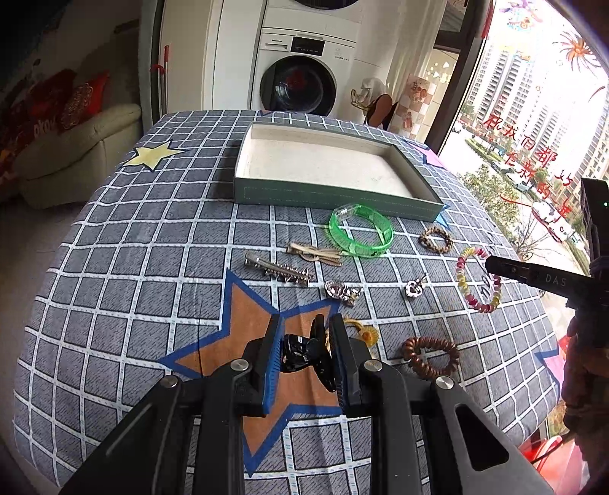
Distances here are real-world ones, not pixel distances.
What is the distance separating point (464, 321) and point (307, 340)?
20.4cm

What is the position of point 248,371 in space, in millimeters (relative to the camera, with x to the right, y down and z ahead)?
(-20, 38, 73)

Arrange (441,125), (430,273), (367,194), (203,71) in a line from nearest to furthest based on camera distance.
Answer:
(430,273)
(367,194)
(203,71)
(441,125)

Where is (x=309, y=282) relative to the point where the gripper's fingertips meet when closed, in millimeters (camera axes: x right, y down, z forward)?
(2, -15, 82)

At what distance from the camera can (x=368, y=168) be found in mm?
377

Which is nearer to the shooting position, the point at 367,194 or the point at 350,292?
the point at 350,292

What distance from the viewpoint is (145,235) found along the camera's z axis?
210 mm

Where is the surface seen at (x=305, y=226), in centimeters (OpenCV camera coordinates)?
(-0.2, -3.7, 25.5)

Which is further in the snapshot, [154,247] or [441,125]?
[441,125]

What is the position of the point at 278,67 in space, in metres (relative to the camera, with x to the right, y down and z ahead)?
(-0.170, -1.153, 1.046)

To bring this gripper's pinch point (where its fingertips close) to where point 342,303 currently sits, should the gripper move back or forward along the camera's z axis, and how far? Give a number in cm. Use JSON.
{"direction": "forward", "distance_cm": 7.4}

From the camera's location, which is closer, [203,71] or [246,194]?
[246,194]

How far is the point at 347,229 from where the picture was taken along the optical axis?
0.27 meters

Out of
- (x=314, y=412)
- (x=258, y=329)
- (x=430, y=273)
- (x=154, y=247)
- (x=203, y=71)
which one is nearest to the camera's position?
(x=314, y=412)

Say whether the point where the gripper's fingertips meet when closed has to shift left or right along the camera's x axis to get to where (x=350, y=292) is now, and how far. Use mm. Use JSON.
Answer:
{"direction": "right", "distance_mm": 40}

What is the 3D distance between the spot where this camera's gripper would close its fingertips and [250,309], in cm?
7.1

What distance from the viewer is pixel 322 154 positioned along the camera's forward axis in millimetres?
381

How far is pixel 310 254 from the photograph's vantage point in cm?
23.4

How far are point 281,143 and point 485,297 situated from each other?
41.2 cm

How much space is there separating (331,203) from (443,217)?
0.685ft

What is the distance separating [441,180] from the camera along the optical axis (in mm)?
445

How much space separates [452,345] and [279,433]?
0.16 metres

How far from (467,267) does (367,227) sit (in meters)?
0.16

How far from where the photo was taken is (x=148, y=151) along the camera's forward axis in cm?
32.4

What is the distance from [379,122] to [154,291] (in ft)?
4.75

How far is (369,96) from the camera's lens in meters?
1.16

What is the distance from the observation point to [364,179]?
346 mm
